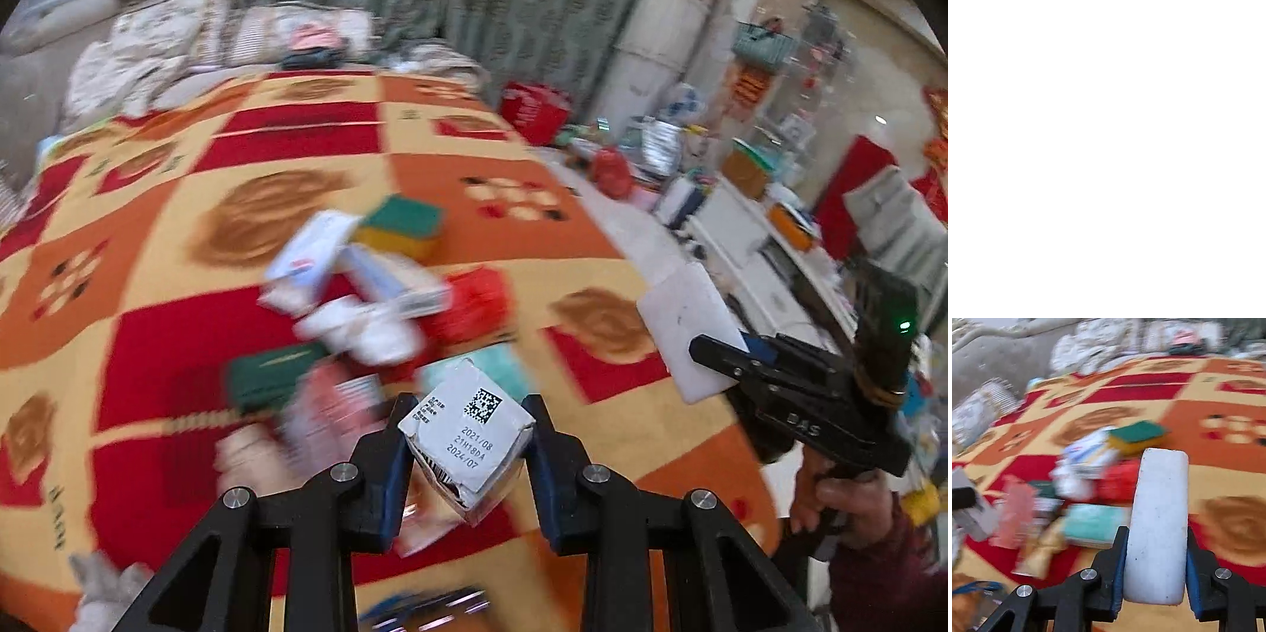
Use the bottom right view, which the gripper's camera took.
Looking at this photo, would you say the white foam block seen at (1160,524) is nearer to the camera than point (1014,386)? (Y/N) Y
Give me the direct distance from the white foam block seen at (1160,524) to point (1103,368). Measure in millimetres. 1536
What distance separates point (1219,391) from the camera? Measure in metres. 0.510
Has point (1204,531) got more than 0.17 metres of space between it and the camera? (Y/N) Y
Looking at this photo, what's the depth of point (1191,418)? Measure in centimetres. 42.7
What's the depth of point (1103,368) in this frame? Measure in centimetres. 141.9
